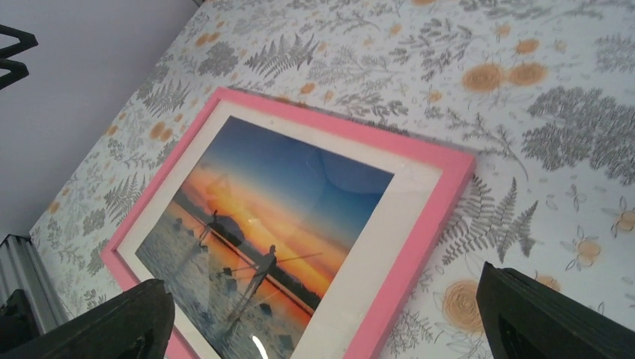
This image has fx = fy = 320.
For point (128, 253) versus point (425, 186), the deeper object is point (128, 253).
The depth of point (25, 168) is 27.5 in.
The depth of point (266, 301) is 13.6 in.
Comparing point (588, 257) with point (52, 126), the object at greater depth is point (52, 126).
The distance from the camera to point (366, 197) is 13.4 in.
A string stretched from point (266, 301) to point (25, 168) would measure 27.7 in.
